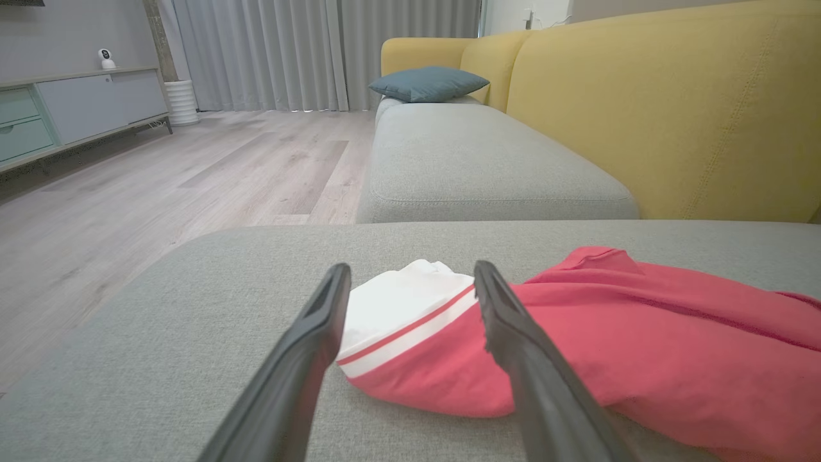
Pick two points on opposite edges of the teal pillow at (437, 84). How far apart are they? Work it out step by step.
True span ≈ 64.1 cm
Endpoints: (370, 84), (487, 84)
Apparent span = 487 - 370 = 117 px
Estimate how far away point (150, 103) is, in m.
2.23
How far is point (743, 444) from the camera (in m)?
0.14
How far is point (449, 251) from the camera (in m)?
0.35
